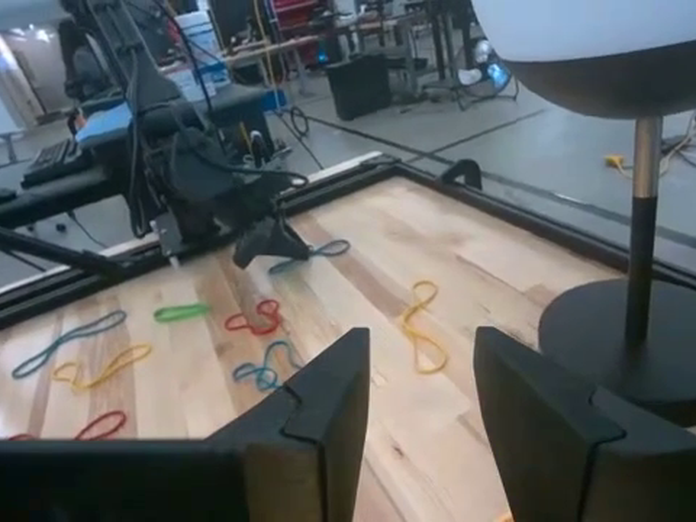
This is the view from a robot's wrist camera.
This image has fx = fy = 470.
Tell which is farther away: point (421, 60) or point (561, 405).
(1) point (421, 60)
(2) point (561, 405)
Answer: (1) point (421, 60)
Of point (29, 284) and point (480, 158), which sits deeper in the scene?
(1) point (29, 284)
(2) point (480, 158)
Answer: (2) point (480, 158)
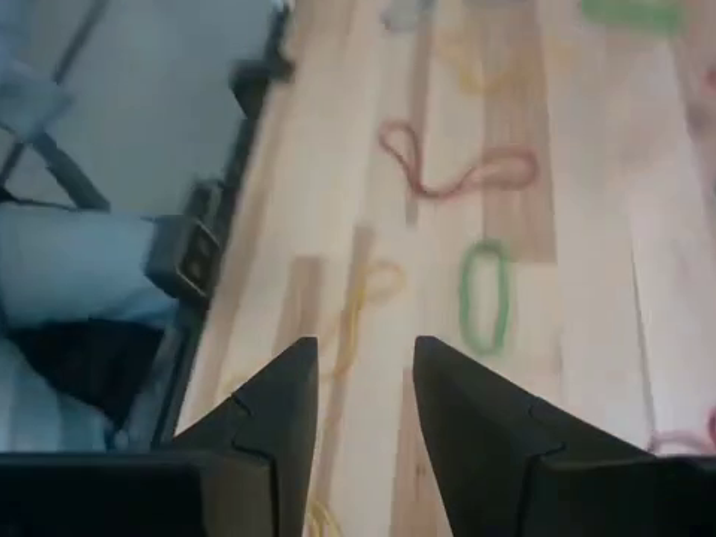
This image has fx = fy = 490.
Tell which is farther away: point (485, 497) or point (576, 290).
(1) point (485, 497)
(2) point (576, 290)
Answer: (2) point (576, 290)
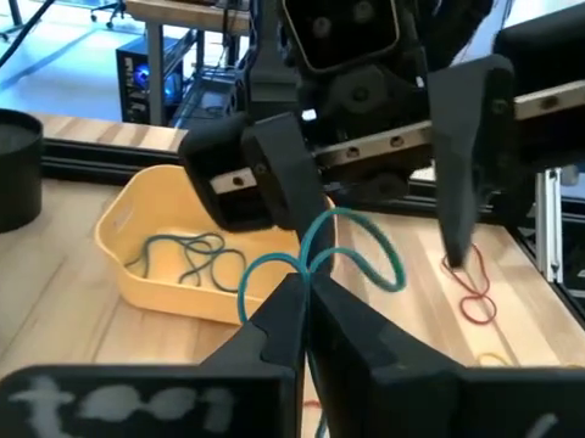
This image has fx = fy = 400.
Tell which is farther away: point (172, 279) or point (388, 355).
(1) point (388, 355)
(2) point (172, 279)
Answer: (2) point (172, 279)
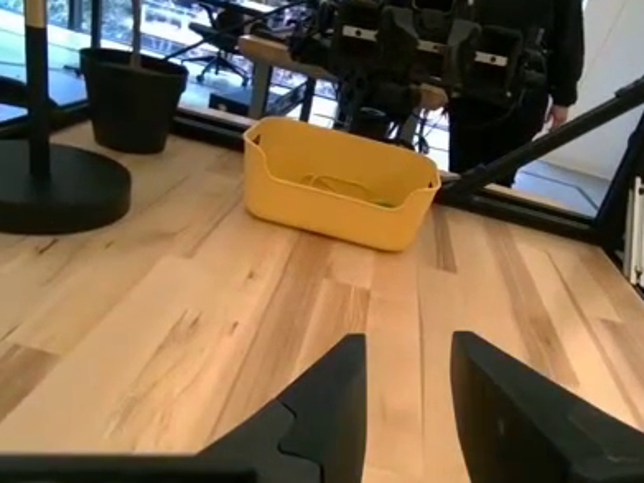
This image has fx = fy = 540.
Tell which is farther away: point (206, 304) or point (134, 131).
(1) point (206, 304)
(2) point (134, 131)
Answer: (2) point (134, 131)
